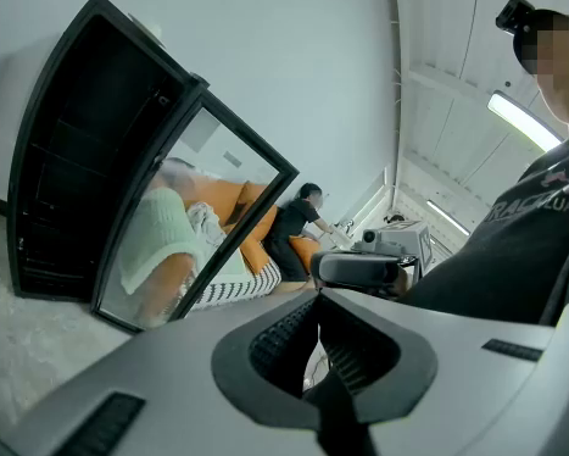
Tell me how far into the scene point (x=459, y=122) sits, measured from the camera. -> 54.6 inches
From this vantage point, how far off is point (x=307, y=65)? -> 39.2 inches
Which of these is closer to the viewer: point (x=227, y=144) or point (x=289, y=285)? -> point (x=227, y=144)
